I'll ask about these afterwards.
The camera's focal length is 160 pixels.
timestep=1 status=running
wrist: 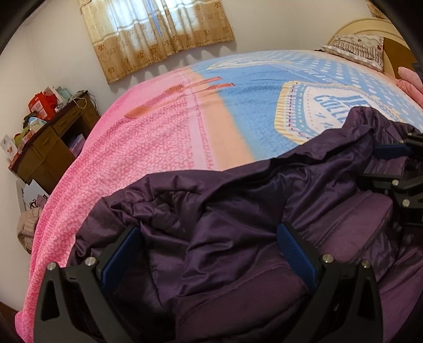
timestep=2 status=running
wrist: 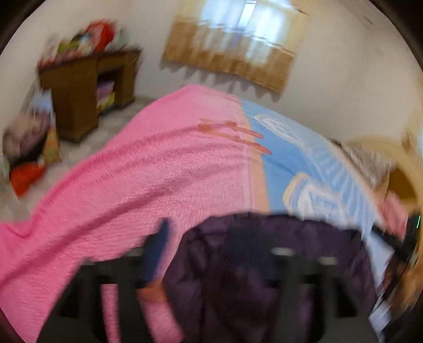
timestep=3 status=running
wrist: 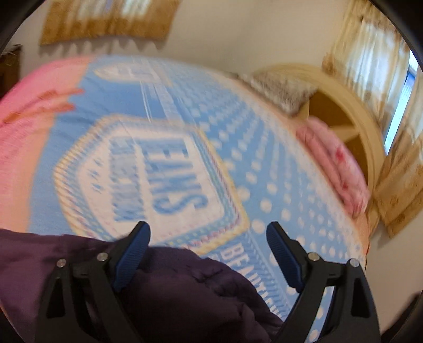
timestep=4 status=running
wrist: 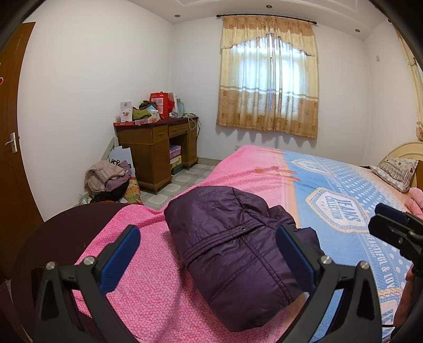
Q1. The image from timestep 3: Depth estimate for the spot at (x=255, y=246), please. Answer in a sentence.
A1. Its depth is about 0.235 m.

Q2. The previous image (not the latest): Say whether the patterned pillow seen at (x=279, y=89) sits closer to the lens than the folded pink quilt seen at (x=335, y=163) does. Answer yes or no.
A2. no

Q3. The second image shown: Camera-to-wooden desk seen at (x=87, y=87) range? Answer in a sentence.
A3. That's 0.822 m.

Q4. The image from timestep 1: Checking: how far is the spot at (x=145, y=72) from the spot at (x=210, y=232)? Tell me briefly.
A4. 1.807 m

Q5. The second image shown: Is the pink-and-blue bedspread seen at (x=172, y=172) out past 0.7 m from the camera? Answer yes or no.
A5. no

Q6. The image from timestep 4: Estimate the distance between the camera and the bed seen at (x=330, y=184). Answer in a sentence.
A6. The depth is 0.691 m.

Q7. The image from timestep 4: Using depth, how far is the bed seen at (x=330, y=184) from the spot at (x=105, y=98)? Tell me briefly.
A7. Around 1.949 m.

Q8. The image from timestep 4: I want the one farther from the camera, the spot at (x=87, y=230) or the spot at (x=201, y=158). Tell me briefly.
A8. The spot at (x=201, y=158), I'd say.

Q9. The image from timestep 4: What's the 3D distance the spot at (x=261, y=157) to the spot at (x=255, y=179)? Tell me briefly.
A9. 0.393 m

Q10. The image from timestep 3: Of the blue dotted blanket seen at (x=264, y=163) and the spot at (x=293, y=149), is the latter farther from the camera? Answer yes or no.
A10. yes

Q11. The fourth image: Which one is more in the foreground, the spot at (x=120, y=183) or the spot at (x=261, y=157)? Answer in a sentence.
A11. The closer one is the spot at (x=261, y=157).

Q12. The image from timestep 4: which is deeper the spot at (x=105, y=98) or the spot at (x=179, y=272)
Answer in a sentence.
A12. The spot at (x=105, y=98) is further.

